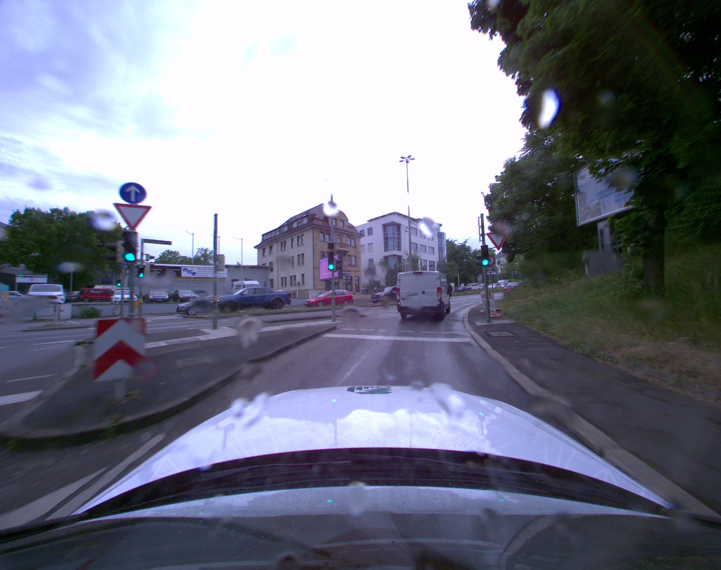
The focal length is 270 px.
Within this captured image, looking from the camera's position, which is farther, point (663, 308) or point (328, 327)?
point (328, 327)

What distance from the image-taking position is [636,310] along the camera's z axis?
5.43 metres

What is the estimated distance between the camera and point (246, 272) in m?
50.4

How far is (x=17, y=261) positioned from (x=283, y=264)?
40.1 metres

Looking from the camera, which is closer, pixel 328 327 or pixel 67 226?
pixel 328 327

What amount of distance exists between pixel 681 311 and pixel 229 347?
29.1 feet

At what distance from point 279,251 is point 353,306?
33031 millimetres

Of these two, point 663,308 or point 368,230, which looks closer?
point 663,308

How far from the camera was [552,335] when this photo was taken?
7082mm

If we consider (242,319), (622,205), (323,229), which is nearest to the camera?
(622,205)

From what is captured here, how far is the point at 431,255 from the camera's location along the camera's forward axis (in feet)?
213

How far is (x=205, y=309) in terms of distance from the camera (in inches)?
789

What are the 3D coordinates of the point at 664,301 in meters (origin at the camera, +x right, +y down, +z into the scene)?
(5.57, 0.33, 5.03)

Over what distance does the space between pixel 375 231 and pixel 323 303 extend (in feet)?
129

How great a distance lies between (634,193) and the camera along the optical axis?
591 cm

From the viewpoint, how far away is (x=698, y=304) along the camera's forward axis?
4357mm

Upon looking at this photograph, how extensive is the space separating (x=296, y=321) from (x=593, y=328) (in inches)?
383

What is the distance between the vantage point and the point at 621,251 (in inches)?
253

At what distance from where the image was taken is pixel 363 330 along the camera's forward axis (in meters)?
9.11

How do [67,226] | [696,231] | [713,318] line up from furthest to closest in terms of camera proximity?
[67,226]
[696,231]
[713,318]

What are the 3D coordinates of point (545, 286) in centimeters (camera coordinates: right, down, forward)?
(937, 18, 1404)

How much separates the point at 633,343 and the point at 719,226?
6.17 meters

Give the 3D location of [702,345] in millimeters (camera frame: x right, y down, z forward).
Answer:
(5062, 923, 4058)
